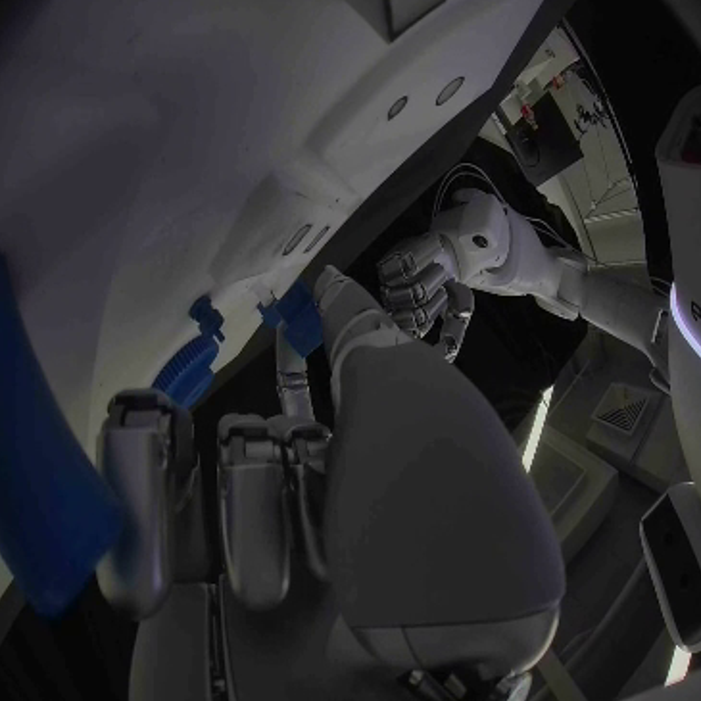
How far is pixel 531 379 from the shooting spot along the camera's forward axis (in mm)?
1224

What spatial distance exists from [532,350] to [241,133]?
1.544 m

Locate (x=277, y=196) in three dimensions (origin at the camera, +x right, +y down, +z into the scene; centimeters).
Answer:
(-3.0, -5.1, 9.9)

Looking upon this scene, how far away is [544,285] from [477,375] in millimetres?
804

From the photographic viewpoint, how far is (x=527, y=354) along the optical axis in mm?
1210

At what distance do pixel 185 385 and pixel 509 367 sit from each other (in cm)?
139.6

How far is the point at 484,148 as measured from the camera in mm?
1110

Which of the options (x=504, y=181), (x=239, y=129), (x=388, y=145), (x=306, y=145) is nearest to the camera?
(x=239, y=129)

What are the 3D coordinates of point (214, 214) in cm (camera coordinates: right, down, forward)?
(-5.0, -4.2, 8.4)

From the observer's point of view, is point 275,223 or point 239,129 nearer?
point 239,129

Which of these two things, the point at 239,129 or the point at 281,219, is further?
the point at 281,219

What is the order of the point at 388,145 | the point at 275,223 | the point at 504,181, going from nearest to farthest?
1. the point at 275,223
2. the point at 388,145
3. the point at 504,181

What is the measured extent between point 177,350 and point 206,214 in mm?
100

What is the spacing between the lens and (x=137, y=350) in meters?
0.100

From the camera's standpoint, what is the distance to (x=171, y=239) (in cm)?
7.3

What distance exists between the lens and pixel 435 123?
0.541 feet

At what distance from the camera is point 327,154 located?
3.89 inches

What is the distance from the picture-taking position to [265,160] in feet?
0.278

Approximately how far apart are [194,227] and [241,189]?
21mm

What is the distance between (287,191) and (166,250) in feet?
0.167

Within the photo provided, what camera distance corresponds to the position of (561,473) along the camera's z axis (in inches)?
79.08

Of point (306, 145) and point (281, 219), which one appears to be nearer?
point (306, 145)

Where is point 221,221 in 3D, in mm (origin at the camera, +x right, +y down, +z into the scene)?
(-51, -42, 92)
